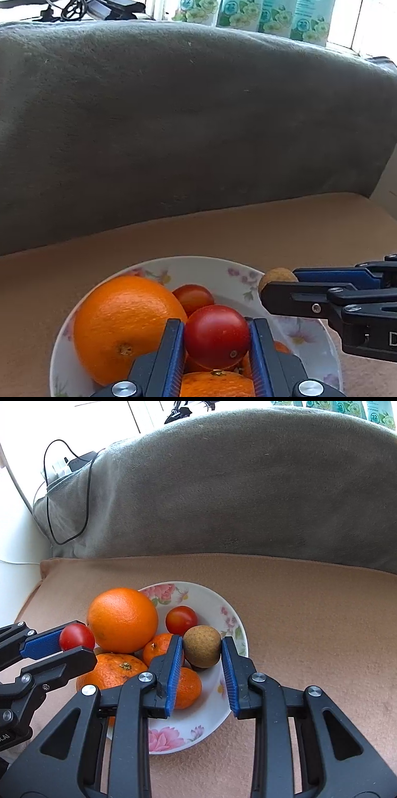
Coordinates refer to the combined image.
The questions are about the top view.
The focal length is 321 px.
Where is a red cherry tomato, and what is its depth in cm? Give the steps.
Position in the image: (216, 336)
Opposite edges: (184, 337), (249, 337)
Size in the image = 249 - 184 = 65 px
Actual size ≈ 2.3 cm
Depth = focal length · actual size / size in the image = 321 · 2.3 / 65 = 11.4 cm
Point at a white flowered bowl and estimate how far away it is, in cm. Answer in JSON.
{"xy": [302, 343], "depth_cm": 20.7}
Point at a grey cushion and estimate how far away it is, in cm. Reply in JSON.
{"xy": [119, 119], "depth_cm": 20.7}
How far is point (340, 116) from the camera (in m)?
0.31
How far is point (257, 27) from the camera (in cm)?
38.0
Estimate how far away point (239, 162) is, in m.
0.29
